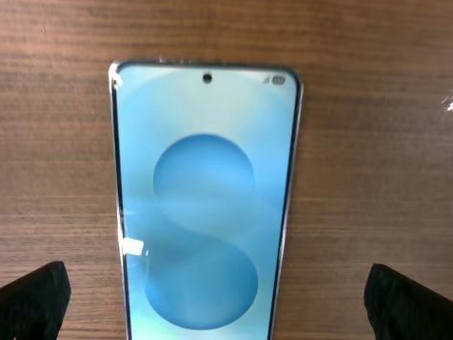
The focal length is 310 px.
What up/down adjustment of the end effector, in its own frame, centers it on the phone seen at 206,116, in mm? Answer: 36 mm up.
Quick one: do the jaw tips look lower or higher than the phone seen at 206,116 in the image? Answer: Lower.
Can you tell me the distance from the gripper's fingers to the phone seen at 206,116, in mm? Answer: 63 mm.
